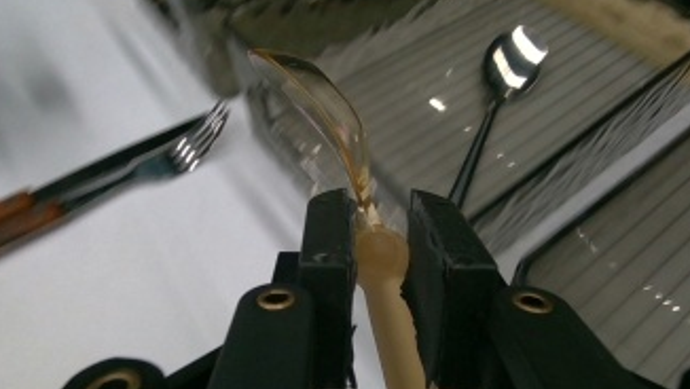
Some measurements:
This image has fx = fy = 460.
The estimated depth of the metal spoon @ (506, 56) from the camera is 29.2 cm.
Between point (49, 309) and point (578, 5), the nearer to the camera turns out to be point (49, 309).
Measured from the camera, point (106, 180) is 25.3 cm away.
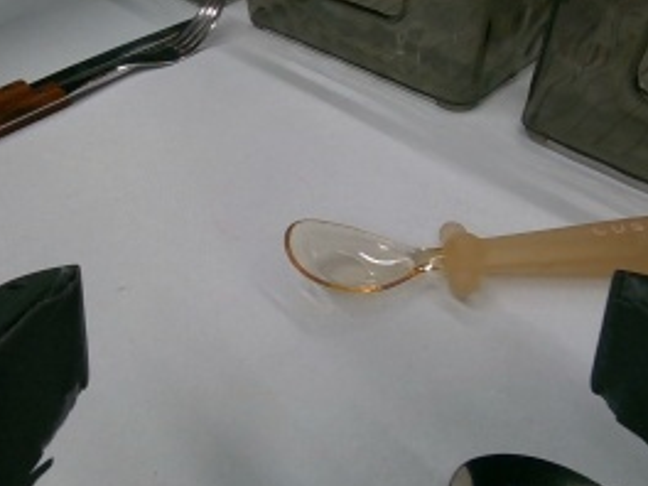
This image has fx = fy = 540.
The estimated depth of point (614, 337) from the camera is 8.9 cm.
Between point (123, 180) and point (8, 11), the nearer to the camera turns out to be point (123, 180).
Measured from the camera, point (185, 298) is 17.2 cm away.
